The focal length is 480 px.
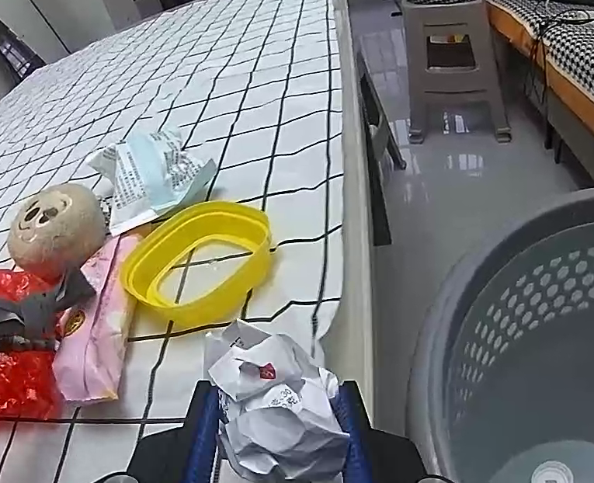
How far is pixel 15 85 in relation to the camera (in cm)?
203.5

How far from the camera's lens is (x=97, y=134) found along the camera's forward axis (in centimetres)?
46.1

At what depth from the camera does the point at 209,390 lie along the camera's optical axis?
10.9cm

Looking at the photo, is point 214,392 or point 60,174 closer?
point 214,392

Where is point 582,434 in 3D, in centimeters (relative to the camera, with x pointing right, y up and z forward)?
(26.4, -16.7, 35.3)

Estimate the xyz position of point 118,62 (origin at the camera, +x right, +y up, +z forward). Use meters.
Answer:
(-0.294, 0.307, 0.725)

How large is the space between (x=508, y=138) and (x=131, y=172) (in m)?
1.573

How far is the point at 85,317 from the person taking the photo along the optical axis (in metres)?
0.204

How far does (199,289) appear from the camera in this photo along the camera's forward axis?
23.0 centimetres

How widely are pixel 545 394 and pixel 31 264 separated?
0.372 metres

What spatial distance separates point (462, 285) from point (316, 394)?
0.134m

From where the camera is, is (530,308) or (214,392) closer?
(214,392)

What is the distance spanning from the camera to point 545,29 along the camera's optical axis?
1.152 metres

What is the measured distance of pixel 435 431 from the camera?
165 mm

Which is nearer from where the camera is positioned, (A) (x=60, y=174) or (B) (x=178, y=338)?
(B) (x=178, y=338)

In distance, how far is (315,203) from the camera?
0.254 metres

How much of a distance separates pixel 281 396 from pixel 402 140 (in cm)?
170.2
